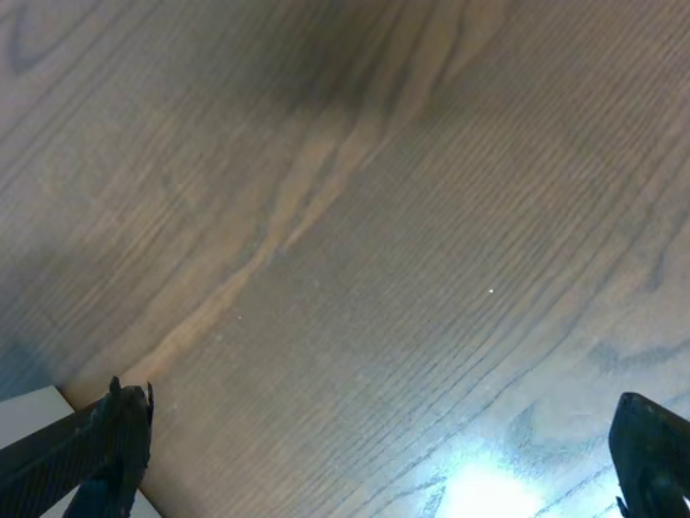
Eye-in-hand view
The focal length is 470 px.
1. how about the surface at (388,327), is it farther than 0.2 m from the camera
yep
